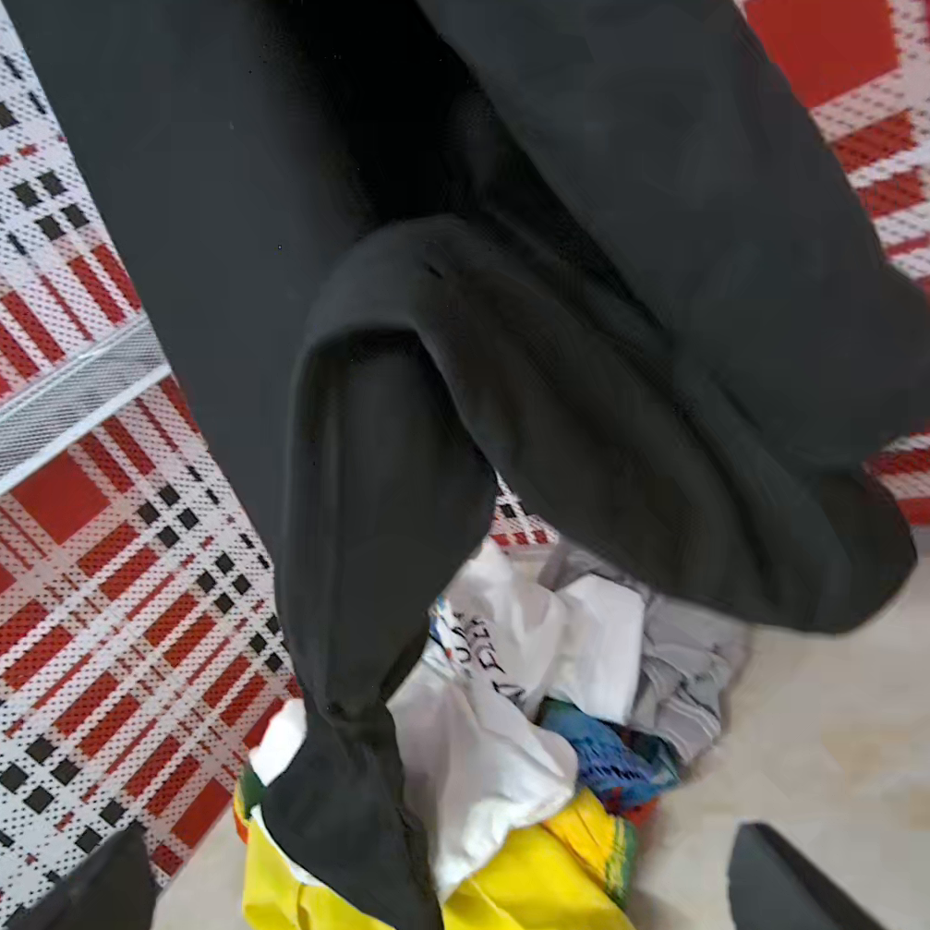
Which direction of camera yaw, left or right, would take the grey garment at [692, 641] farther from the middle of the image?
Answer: left
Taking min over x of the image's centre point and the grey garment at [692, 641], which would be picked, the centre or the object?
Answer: the centre
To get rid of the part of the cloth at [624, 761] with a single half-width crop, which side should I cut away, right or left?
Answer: right
